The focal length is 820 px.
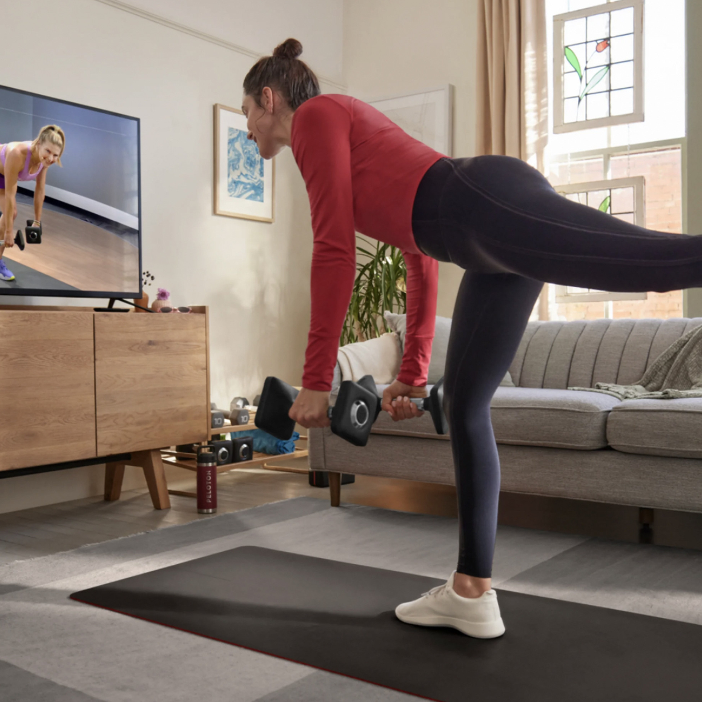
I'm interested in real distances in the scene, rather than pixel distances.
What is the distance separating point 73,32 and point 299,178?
171 centimetres

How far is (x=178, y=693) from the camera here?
1.49 meters

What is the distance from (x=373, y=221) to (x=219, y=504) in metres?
2.15

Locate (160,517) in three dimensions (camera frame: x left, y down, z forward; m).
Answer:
(0.74, 0.64, 3.16)

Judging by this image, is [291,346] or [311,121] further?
[291,346]

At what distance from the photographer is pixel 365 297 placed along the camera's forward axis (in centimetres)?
464

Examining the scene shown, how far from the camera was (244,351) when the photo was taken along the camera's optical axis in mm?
4521

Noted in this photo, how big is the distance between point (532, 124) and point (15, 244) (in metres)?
2.78

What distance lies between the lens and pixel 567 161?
184 inches

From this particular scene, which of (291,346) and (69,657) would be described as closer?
(69,657)

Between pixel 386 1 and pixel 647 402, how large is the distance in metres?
3.50

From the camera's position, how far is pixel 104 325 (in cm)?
309

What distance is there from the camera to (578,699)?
56.2 inches

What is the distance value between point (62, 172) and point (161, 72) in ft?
3.35

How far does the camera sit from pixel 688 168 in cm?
424

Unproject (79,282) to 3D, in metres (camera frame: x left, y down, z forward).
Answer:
(1.10, -0.28, 3.31)

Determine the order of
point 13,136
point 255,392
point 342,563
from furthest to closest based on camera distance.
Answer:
1. point 255,392
2. point 13,136
3. point 342,563

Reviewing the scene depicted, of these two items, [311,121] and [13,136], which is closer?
[311,121]

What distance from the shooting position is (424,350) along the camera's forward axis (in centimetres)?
186

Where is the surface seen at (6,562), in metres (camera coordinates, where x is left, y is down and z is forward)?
(1.05, 0.65, 2.49)

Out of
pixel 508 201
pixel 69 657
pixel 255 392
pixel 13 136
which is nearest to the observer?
pixel 508 201

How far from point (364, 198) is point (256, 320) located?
3153mm

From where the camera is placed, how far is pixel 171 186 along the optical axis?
4071mm
